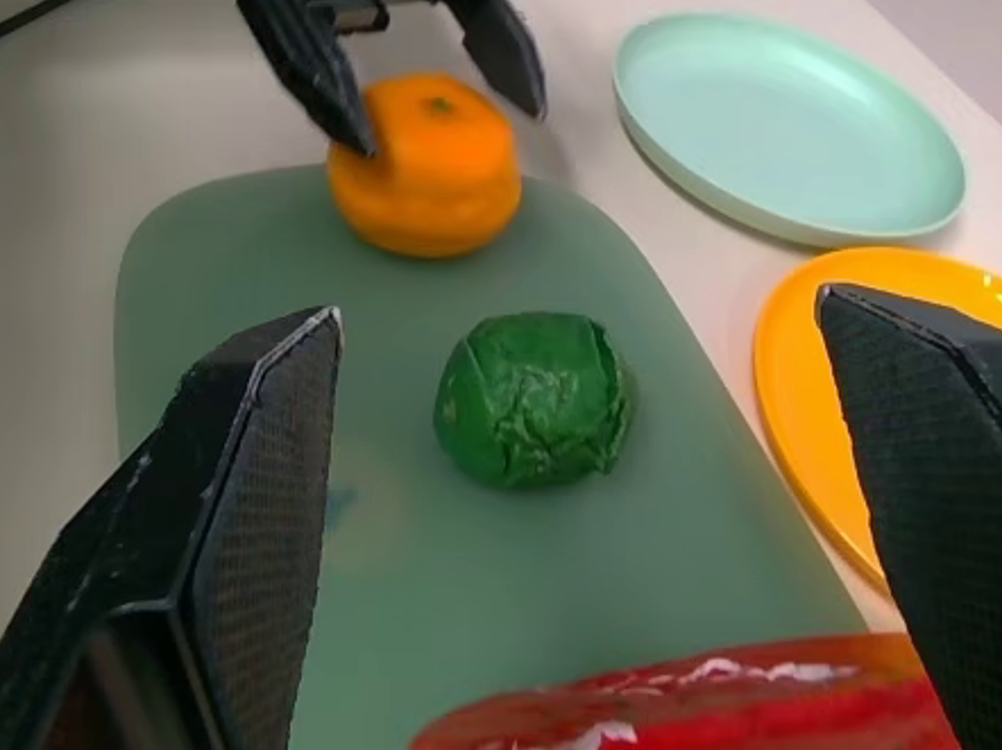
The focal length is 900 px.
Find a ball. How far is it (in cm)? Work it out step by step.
Position in the image: (536, 397)
Edge pixels: (434, 401), (629, 401)
Apparent size = 629 − 434 = 195 px
Actual size ≈ 6.0 cm
Depth = focal length × actual size ÷ apparent size = 900 × 6.0 ÷ 195 = 27.7 cm
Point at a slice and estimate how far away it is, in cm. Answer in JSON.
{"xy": [685, 742], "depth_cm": 17.3}
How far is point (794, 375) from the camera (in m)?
0.349
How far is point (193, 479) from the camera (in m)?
0.066
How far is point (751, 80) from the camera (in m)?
0.529
